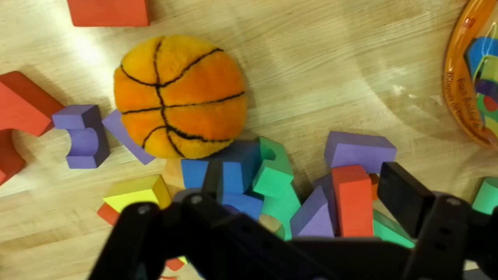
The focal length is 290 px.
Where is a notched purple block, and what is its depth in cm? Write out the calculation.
Position in the image: (87, 140)
Opposite edges: (73, 105), (91, 169)
Size in pixels = √((91 − 73)² + (169 − 105)²) = 66 px
Physical size ≈ 8.3 cm
Distance = focal length × physical size / size in pixels = 290 × 8.3 / 66 = 36.5 cm
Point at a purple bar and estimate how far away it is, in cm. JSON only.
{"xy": [360, 153], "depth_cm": 35.6}
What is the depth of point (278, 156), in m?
0.36
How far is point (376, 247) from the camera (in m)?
0.09
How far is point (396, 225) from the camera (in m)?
0.43
